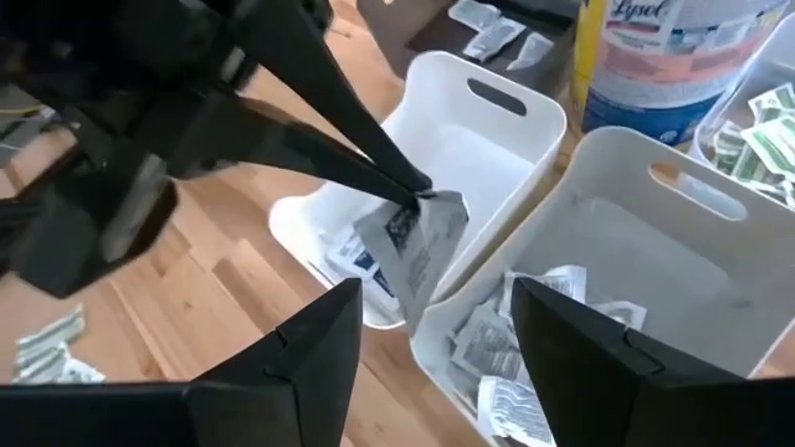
**gripper-frame offset to the white tray at (490, 118) in cm? Number only. Use signs: + is right and up and forward.**
+6, +2, +25

